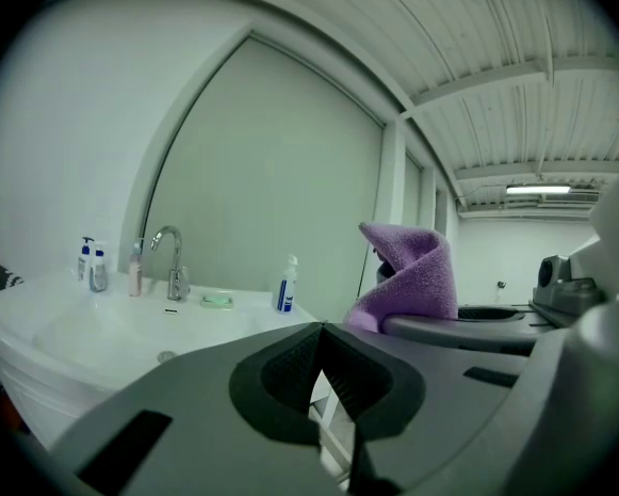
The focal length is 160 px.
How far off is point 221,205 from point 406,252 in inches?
34.28

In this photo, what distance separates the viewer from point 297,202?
0.992 m

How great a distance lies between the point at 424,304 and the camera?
0.081 m

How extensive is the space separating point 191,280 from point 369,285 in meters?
1.298

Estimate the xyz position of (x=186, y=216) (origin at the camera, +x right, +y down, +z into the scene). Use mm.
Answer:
(-597, -152, 677)

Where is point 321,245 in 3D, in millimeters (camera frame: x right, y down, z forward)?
(82, -15, 1120)

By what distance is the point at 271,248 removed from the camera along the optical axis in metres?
0.928

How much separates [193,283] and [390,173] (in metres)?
1.720

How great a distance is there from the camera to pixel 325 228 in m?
1.130

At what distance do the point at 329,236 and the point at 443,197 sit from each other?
2.701m

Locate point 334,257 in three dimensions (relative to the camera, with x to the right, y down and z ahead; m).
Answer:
(0.184, 0.073, 1.195)

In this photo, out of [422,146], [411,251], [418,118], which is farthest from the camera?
[422,146]

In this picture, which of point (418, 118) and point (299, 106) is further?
point (418, 118)

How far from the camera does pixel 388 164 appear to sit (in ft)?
4.422

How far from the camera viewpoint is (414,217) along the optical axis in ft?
6.187

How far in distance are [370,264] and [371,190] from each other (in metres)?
0.680

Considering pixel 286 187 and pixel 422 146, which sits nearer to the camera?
pixel 286 187

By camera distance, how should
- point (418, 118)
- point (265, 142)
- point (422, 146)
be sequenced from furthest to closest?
point (422, 146) → point (418, 118) → point (265, 142)

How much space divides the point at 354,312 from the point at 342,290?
1.242 meters

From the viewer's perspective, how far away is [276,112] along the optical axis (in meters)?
0.841

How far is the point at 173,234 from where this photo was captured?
433 millimetres

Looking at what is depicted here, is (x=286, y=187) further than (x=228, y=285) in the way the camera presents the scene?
Yes

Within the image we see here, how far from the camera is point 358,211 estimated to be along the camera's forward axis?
1296 millimetres
